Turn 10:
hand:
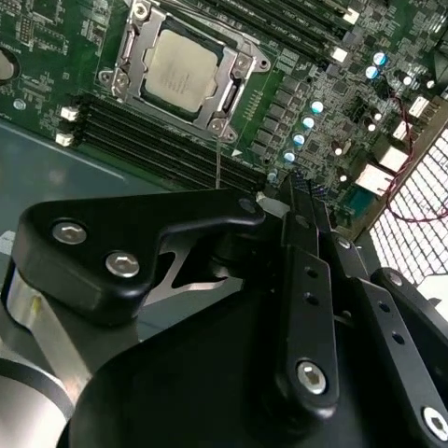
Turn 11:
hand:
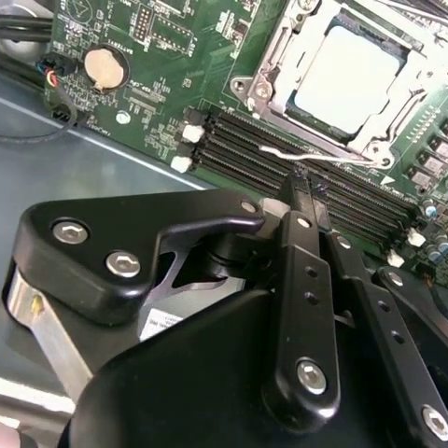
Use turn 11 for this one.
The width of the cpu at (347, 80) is 4.2 cm.
